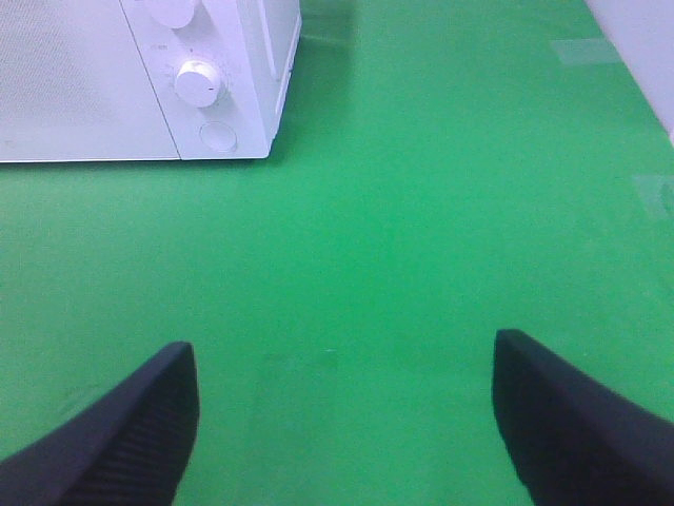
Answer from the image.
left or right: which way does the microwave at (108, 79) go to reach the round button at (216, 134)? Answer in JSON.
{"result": "right"}
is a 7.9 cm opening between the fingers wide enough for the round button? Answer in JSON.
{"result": true}
